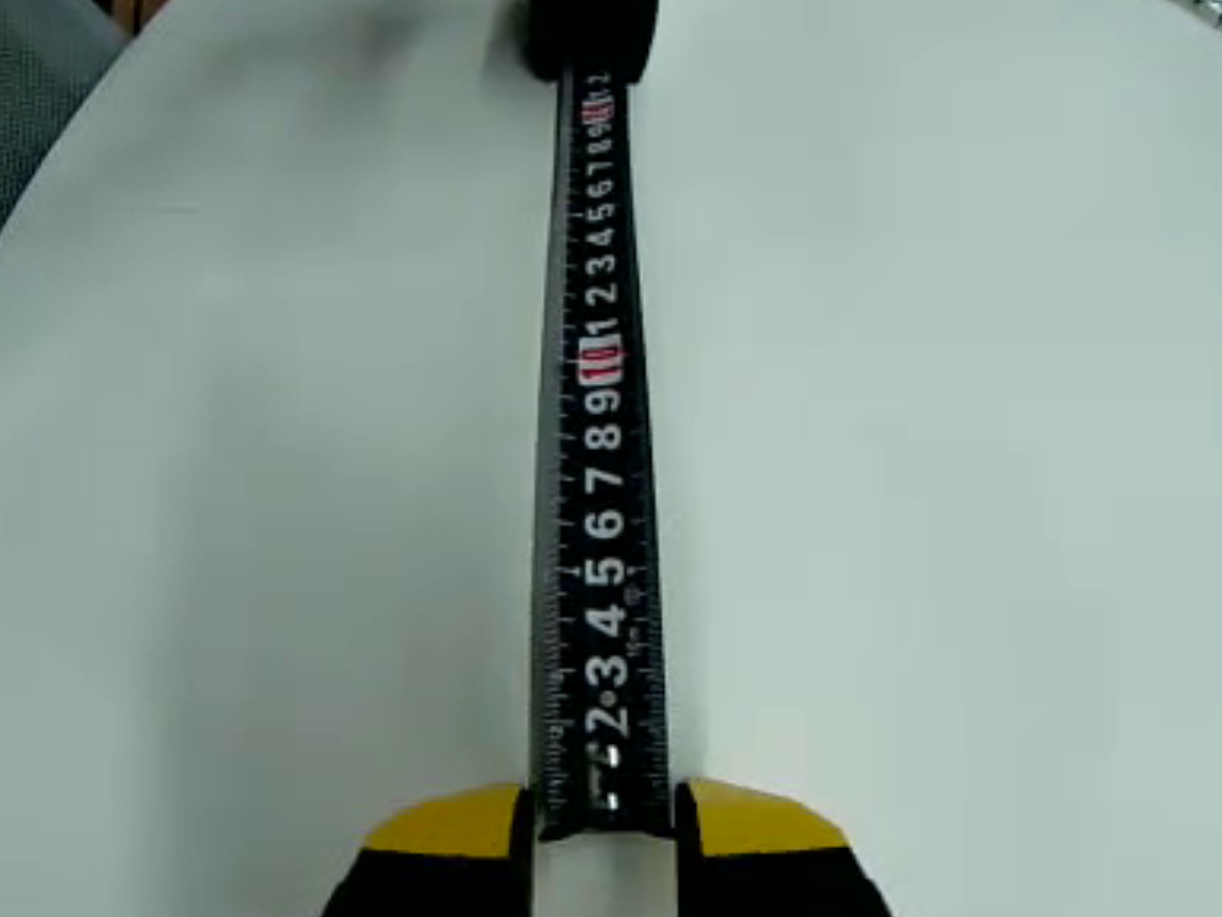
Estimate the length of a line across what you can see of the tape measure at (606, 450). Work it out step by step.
Real size ≈ 2.3 cm
Opposite edges: (541, 454), (649, 449)
Size in the image = √((649 - 541)² + (454 - 449)²) = 108 px
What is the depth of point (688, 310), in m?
0.176
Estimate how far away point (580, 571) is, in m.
0.129
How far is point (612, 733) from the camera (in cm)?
11.4
